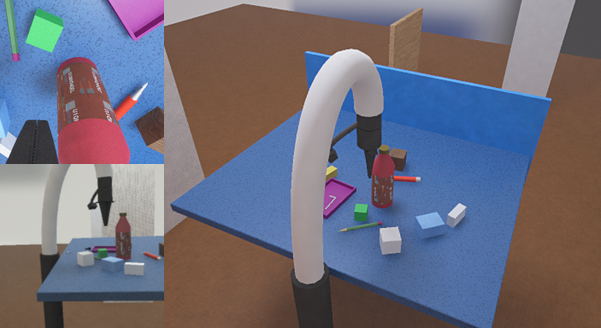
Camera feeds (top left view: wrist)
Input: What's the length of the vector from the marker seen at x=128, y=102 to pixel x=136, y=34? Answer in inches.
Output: 4.7in.
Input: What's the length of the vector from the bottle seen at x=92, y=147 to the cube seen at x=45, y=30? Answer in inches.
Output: 5.0in.
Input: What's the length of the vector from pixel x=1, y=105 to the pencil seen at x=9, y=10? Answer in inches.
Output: 6.3in.
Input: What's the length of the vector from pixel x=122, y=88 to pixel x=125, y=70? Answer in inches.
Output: 1.5in.
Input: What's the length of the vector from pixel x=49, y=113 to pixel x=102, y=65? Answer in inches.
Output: 5.4in.
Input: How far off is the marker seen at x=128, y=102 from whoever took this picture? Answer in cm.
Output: 29.1cm.
